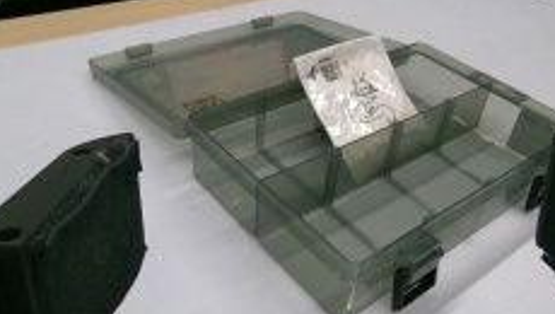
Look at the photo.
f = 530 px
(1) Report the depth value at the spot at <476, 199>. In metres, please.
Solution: 0.248 metres
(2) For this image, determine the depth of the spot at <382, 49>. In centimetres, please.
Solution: 35.5 centimetres
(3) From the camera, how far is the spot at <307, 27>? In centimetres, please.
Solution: 46.6 centimetres
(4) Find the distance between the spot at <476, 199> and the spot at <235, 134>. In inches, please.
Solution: 5.5 inches
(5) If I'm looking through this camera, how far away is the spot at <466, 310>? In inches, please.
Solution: 9.5 inches
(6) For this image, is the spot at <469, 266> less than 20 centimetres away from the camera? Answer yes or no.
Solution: no
